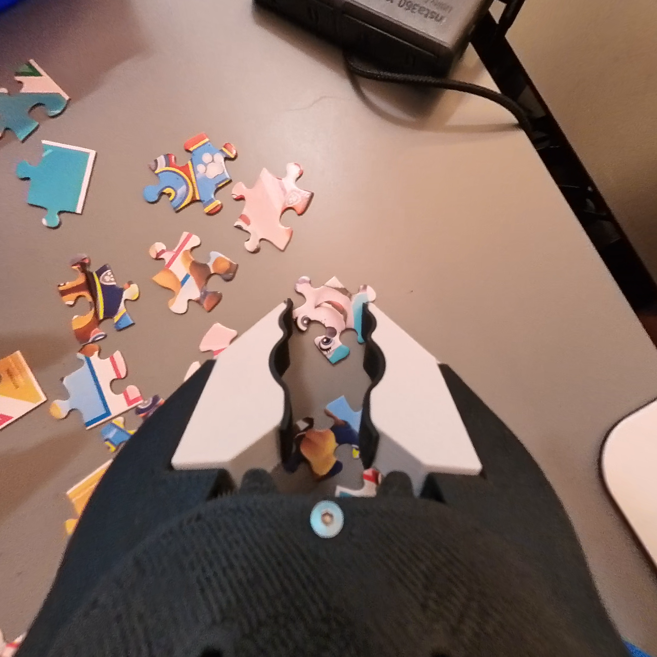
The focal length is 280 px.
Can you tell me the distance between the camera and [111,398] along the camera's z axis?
157 mm

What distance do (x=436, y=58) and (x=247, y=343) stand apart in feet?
0.551

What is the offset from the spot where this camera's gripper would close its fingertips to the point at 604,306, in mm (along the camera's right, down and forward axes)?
(155, 2, 2)

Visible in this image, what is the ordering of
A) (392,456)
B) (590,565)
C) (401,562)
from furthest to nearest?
(590,565) → (392,456) → (401,562)

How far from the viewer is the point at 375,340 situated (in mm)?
103

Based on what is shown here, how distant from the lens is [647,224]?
0.156 meters

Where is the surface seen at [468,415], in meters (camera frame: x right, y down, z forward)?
(0.038, 0.023, 0.074)

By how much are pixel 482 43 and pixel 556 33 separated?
0.042 meters

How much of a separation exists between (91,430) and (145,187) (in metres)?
0.144

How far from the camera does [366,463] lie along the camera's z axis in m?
0.079

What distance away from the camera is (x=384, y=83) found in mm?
164

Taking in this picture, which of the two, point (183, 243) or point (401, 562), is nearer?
point (401, 562)

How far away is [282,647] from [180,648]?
14 millimetres

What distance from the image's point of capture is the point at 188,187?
0.162 meters

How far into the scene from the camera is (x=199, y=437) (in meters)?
0.068

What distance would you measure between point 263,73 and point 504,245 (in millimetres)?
175

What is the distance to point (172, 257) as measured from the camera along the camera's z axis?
0.161m

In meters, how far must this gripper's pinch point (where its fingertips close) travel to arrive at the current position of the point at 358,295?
0.018

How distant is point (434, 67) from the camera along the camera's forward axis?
14.3 cm

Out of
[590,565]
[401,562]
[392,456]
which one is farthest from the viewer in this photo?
[590,565]

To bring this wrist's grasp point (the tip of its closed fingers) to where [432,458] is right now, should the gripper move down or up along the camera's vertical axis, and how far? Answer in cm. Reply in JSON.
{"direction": "down", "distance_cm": 4.4}

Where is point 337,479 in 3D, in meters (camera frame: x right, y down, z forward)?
(0.005, 0.084, 0.154)

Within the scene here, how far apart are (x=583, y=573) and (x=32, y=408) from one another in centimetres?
24.0

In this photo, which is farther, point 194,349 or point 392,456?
point 194,349

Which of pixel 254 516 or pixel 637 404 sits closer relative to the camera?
pixel 254 516

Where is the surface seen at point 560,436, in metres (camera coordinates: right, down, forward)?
(0.128, 0.060, 0.152)

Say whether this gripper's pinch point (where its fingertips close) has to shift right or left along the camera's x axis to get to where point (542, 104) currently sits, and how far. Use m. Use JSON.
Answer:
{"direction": "right", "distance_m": 0.126}
